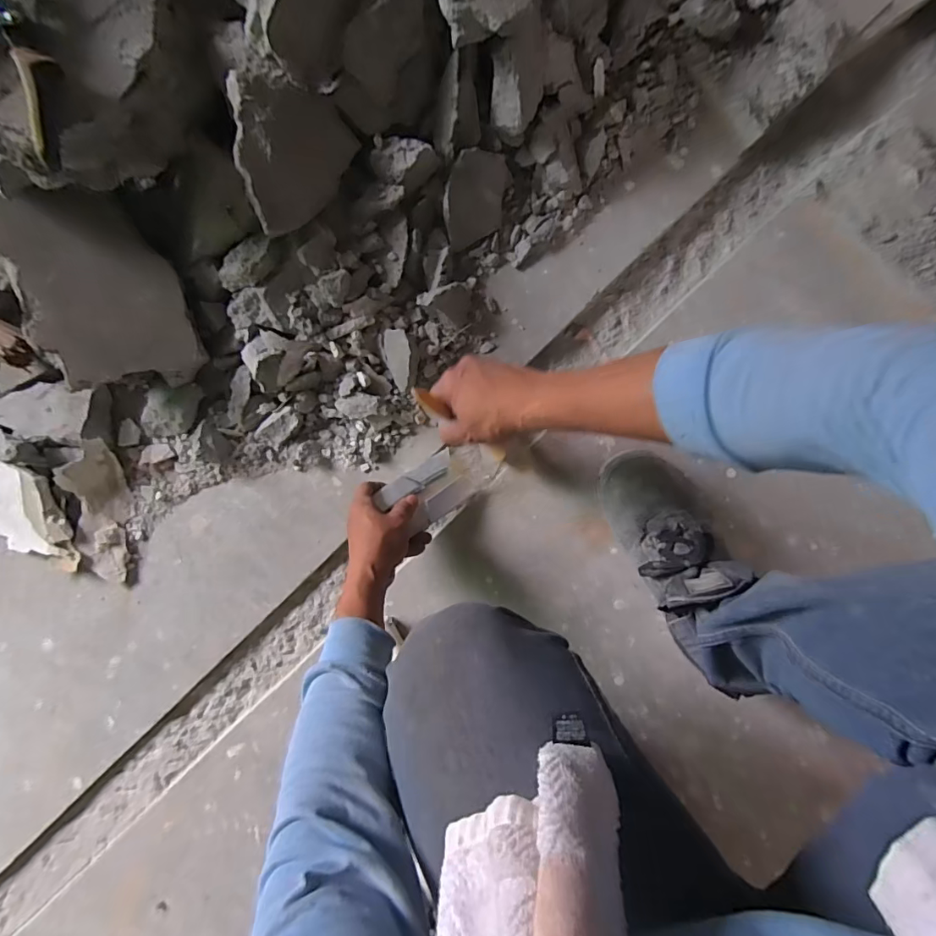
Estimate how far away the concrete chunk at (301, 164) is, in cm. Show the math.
Edge pixels: (281, 77), (281, 236)
Real size ≈ 17.1 cm
Size in pixels = 236 − 77 = 159 px
Focal length ≈ 480 px
Depth = focal length × real size / size in pixels = 480 × 17.1 / 159 = 51.6 cm
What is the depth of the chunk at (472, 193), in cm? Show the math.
Edge pixels: (481, 149), (459, 252)
Real size ≈ 12.6 cm
Size in pixels = √((481 − 459)² + (252 − 149)²) = 105 px
Depth = focal length × real size / size in pixels = 480 × 12.6 / 105 = 57.6 cm
